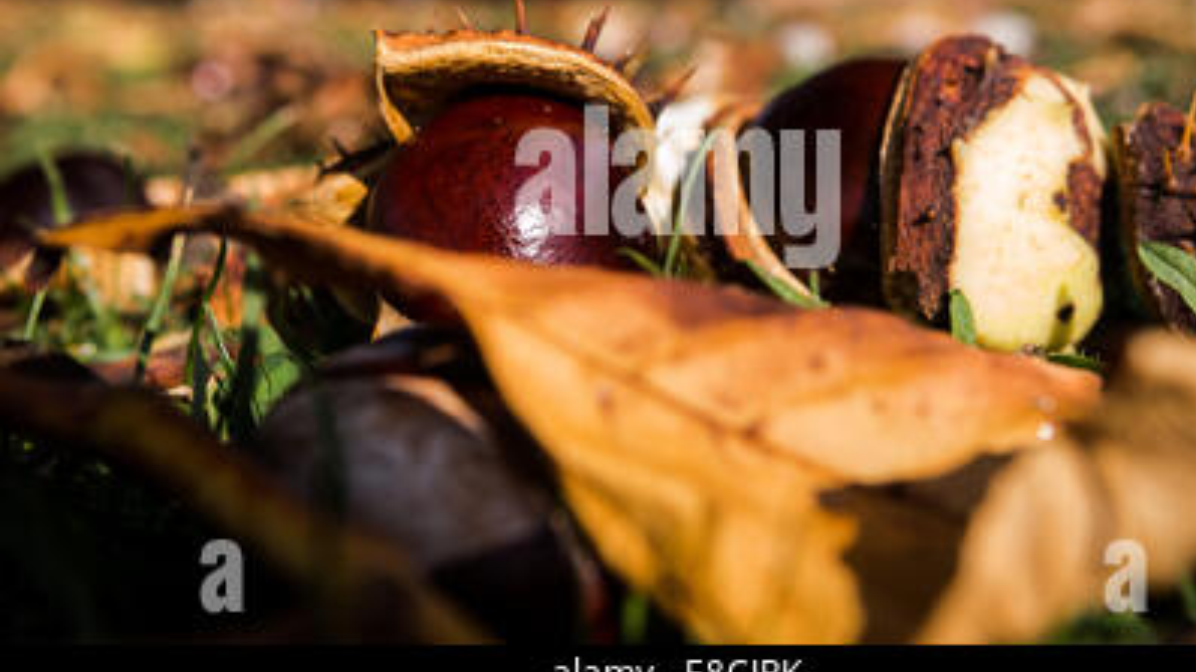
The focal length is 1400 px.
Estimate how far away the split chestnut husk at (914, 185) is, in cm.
16.8
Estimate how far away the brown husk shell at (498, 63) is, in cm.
16.2
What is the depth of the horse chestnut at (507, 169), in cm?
15.9
